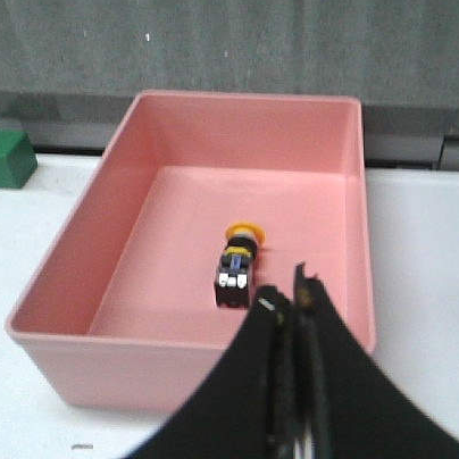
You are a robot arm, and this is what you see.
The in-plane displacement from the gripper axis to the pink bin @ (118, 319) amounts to 14.7 centimetres left and 22.1 centimetres down.
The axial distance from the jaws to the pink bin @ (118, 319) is 31.5 centimetres.
